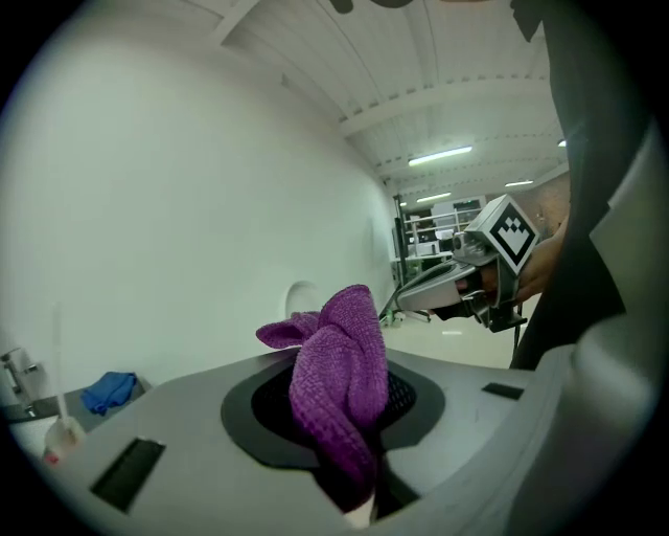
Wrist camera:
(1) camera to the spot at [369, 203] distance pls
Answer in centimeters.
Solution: Close to 254.7 centimeters.
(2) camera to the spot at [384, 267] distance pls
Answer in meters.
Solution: Maybe 2.694 meters.
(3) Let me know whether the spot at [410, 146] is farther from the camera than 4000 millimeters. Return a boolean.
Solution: False
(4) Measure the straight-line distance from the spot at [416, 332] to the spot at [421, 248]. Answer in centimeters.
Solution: approx 198.6 centimeters
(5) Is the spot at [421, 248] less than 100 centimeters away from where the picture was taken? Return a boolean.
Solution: False
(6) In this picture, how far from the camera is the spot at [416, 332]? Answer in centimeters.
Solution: Roughly 178.0 centimeters.
